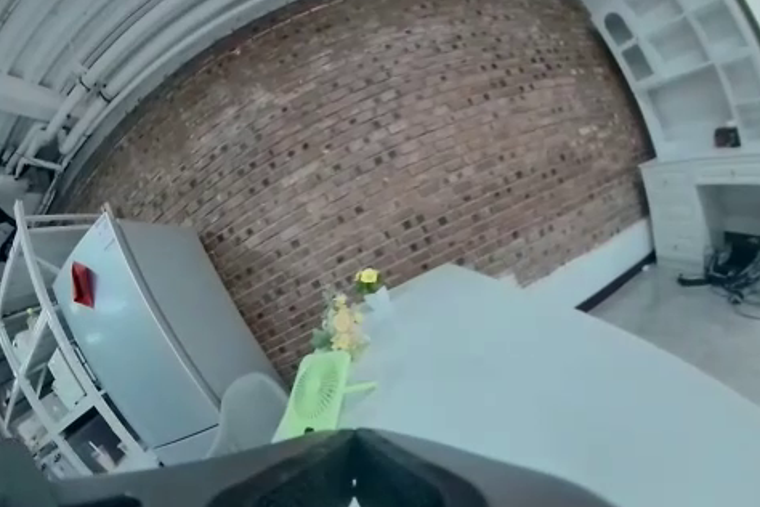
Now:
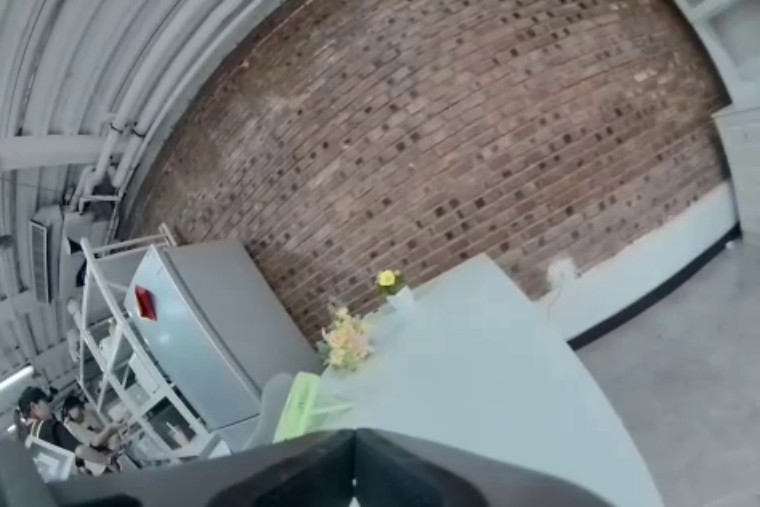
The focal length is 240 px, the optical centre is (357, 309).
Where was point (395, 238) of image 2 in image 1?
[362, 245]
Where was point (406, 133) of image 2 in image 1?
[384, 150]
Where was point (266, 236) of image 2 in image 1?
[226, 230]
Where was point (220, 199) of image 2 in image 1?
[178, 184]
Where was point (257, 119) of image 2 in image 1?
[237, 108]
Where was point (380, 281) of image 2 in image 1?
[362, 279]
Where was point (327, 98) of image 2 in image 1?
[315, 102]
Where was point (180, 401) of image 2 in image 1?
[111, 413]
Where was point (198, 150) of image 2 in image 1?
[163, 128]
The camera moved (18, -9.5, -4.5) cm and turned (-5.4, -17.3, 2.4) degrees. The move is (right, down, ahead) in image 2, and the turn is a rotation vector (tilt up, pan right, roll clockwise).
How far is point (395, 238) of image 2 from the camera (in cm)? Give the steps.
In image 1: (362, 245)
Lens distortion: small
Corrected for the turn = (362, 245) rotated by (5.4, 17.3, -2.4) degrees = (435, 214)
Shift in x = 435 - 395 = 40 px
Pixels from centre = 435 - 357 = 78 px
Depth = (focal length * move right - pixels from centre * move ahead) / shift = (240 * 18 - 78 * (-4.5)) / 40 = (4320 - (-351)) / 40 = 4671 / 40 = 116.8 cm
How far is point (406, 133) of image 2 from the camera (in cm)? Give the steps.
In image 1: (384, 150)
Lens distortion: too large to triangulate
Estimated depth ≈ 96.4 cm
